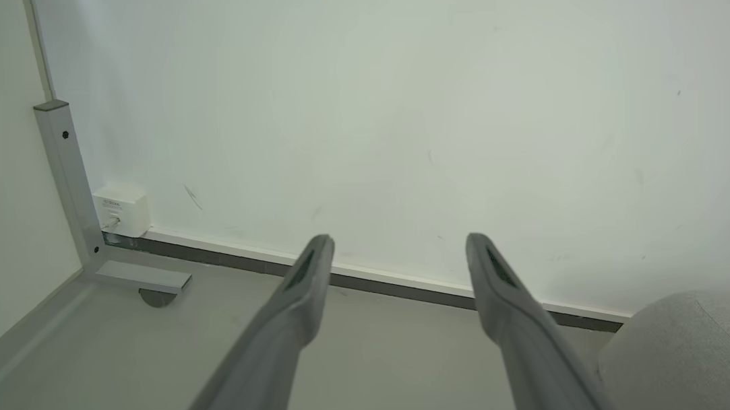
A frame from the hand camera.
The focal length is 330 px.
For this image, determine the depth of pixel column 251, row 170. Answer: 26.8 inches.
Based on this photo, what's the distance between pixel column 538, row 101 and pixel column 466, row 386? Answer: 22.2 inches.
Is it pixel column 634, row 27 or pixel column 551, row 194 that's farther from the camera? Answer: Pixel column 551, row 194.
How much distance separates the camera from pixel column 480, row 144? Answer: 24.0 inches.
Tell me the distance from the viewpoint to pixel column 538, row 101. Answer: 22.2 inches.
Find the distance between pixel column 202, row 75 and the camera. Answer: 23.7 inches.
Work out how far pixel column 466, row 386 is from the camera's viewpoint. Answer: 24.5 inches.
